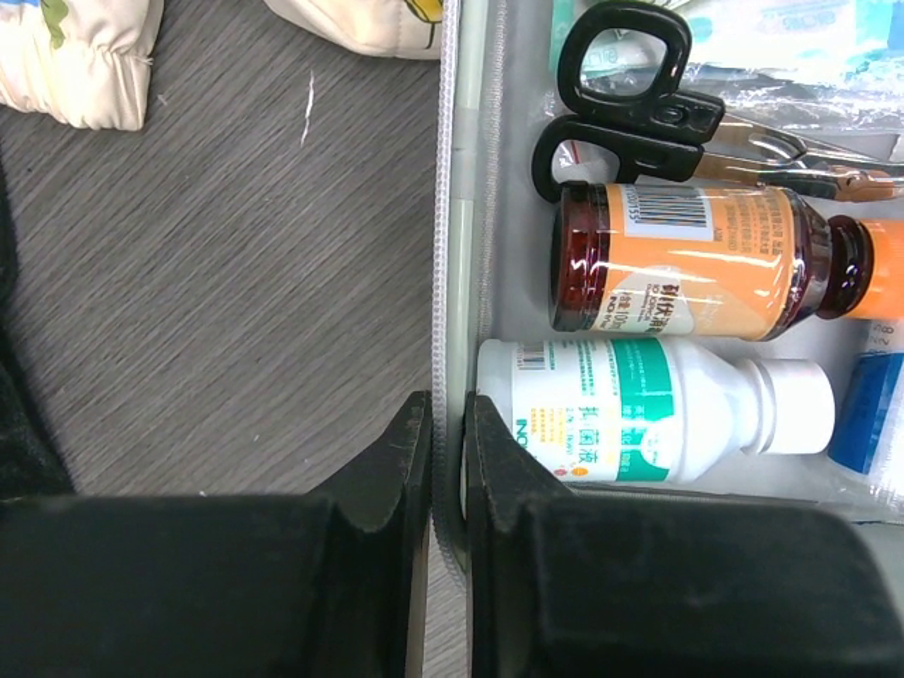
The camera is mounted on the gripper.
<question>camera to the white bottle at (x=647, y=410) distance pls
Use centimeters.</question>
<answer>15.2cm.</answer>
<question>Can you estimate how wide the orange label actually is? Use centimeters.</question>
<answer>4.6cm.</answer>
